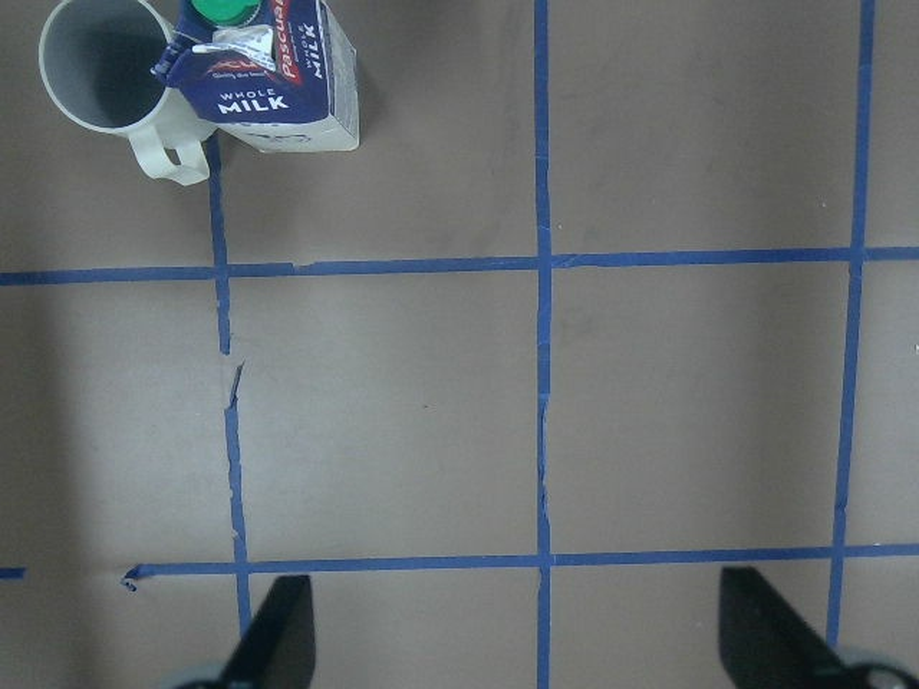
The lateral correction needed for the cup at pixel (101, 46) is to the left.
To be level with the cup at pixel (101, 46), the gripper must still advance 30 cm.
